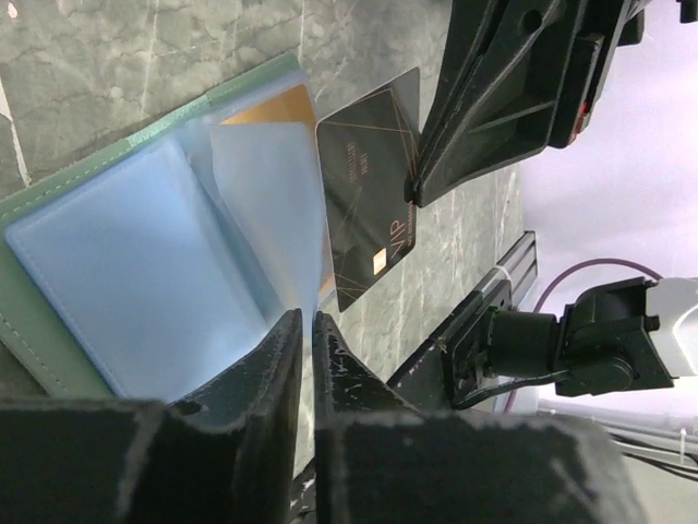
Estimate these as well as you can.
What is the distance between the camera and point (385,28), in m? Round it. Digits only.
0.29
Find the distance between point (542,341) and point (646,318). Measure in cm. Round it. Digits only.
8
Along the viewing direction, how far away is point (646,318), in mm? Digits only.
366
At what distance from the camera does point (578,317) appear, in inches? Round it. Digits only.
16
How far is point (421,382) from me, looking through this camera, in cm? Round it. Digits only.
35
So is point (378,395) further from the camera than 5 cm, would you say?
Yes
